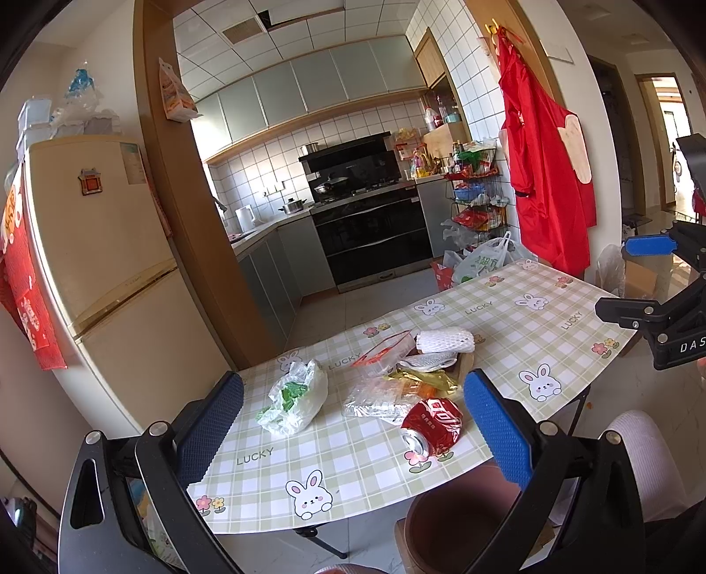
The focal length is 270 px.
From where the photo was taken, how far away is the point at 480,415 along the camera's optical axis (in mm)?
93

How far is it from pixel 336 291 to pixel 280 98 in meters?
1.906

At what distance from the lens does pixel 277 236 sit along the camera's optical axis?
219.8 centimetres

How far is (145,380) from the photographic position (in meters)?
0.531

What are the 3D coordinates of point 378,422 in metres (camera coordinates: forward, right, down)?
(0.490, 0.055, 0.254)

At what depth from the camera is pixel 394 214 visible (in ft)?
7.261

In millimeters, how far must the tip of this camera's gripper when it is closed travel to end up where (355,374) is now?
546

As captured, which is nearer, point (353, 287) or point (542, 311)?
point (542, 311)

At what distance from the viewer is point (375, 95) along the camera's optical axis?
197.8 centimetres

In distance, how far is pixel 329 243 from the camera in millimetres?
2303

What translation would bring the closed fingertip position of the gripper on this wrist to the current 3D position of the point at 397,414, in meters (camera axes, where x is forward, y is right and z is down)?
(0.316, 0.083, 0.181)

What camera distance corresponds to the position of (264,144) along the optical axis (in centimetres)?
241.6

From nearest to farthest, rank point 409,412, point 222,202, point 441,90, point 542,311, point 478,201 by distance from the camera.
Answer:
point 409,412, point 542,311, point 478,201, point 441,90, point 222,202

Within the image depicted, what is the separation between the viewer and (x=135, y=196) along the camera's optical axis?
23.92 inches

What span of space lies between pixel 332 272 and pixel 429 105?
6.203 feet

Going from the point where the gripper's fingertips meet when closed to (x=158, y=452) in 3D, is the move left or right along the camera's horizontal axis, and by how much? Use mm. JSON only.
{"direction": "left", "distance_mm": 57}

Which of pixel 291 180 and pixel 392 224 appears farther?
pixel 291 180

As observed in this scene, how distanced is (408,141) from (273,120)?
52.34 inches

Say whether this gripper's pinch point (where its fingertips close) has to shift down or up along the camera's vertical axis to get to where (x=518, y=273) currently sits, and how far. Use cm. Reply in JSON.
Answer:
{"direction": "up", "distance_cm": 10.6}

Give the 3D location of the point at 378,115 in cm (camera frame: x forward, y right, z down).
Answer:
(233.7, 28.5, -182.7)

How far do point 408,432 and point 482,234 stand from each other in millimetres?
1666

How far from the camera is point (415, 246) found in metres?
2.330

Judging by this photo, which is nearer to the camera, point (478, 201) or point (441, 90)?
point (478, 201)

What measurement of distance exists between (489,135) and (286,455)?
197.4 centimetres

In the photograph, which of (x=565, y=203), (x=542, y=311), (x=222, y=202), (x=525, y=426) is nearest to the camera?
(x=525, y=426)

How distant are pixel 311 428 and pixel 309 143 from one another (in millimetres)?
2668

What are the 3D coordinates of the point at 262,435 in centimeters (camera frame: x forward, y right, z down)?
(53.5, -20.1, 32.1)
